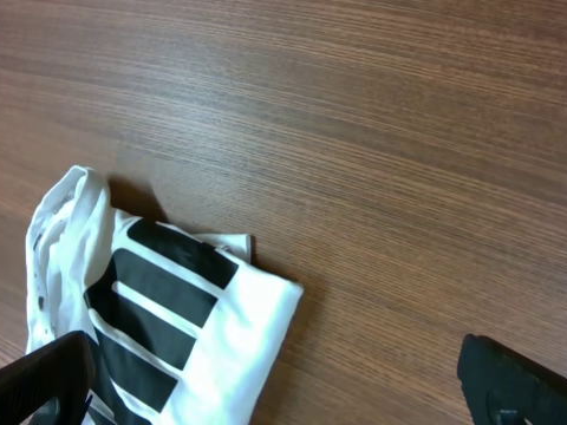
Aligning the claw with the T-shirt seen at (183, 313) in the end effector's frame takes 6.9 cm to the left and 10.1 cm down.
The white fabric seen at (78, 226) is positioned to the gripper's left.
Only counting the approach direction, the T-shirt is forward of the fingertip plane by 13.7 cm.
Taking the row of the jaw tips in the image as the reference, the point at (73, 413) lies below it.
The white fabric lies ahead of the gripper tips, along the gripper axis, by 18.1 cm.
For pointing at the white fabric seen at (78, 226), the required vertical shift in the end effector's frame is down.
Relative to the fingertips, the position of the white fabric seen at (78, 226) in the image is higher.
